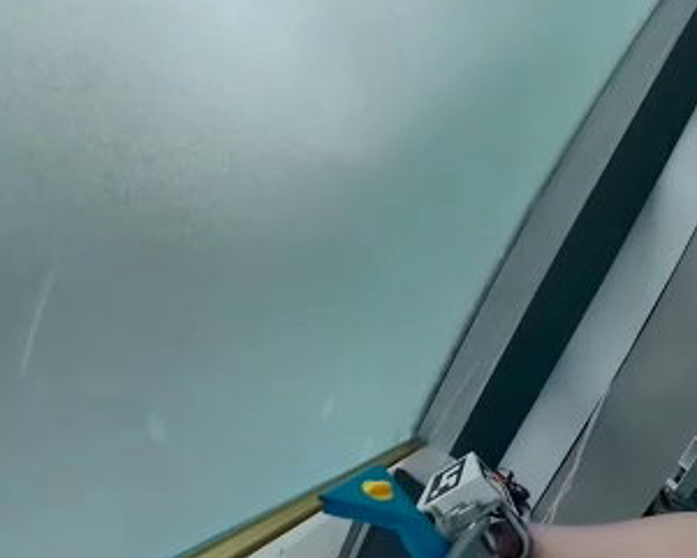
Q: please estimate depth for point <688, 355>
Give it in cm. A rough figure will do.
A: Looks like 85 centimeters.
Q: Quick one: depth of point <552, 248>, in cm? A rough figure will do.
A: Point <552, 248> sits about 38 centimeters away.
Q: How far do you reckon point <552, 248> is from point <561, 376>, in cm? A rough figure will do.
A: It's about 100 centimeters.
Q: Report the point-to-point distance between point <461, 320> and point <607, 408>. Give it in cm. A rough figure will do.
A: It comes to 109 centimeters.
